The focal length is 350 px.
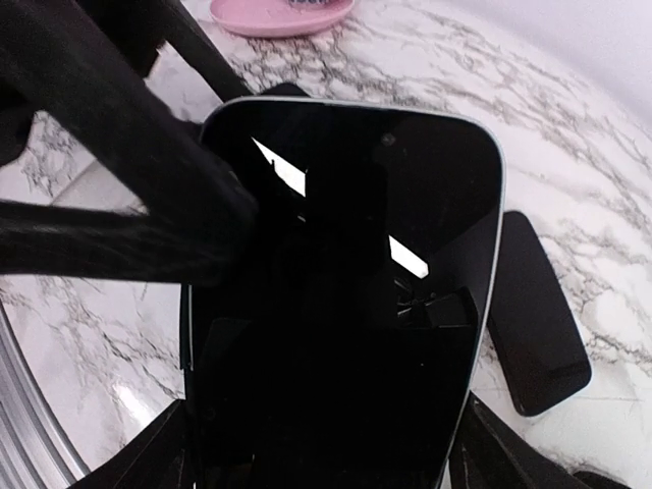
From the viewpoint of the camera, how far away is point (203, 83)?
0.336 meters

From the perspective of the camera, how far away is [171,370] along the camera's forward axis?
198mm

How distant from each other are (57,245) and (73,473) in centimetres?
22.7

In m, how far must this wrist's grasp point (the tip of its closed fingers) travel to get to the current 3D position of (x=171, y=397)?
0.140

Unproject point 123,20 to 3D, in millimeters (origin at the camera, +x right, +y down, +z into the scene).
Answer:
(-70, -80, 97)

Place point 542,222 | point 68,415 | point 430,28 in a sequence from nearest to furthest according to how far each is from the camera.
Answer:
1. point 68,415
2. point 542,222
3. point 430,28

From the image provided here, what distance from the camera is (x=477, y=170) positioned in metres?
0.080

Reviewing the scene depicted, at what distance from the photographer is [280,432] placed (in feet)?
0.265

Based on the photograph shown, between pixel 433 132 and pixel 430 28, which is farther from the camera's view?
pixel 430 28

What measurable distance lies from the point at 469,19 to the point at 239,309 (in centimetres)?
57.1

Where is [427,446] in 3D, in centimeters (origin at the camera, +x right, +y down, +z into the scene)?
(2.9, 5.4, 8.0)

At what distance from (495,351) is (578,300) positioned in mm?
92

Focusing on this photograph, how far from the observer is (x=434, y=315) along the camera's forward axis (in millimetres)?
79

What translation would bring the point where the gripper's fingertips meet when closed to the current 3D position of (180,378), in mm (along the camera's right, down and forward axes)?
(-86, 33, 102)

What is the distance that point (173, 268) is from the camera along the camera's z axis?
51 mm

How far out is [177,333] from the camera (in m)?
0.210

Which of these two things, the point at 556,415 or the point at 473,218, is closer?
the point at 473,218

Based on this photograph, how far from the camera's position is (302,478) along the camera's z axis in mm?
81

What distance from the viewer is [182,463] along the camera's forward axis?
0.085 meters

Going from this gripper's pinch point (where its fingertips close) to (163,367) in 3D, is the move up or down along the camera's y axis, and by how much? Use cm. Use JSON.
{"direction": "down", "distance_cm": 2.7}

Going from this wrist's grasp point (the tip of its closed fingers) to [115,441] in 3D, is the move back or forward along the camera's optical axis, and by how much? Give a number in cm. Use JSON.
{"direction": "forward", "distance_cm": 7.9}

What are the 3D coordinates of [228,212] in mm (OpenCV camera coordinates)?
(-13, -4, 49)

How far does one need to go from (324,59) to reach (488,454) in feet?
1.265

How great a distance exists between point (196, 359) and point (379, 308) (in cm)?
4.6

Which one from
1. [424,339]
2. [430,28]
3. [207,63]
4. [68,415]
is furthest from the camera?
[430,28]

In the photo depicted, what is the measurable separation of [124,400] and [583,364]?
1.024 ft
